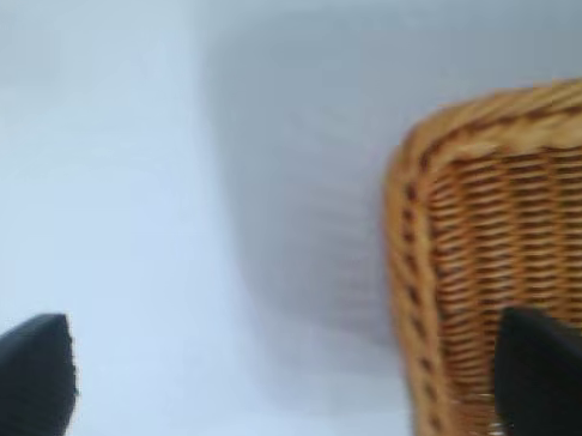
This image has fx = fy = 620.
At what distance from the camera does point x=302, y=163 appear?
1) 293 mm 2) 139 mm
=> 1)
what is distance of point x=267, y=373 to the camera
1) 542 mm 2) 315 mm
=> 2)
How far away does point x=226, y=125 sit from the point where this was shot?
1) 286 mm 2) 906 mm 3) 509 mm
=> 1)
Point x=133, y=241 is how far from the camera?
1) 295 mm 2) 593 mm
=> 1)
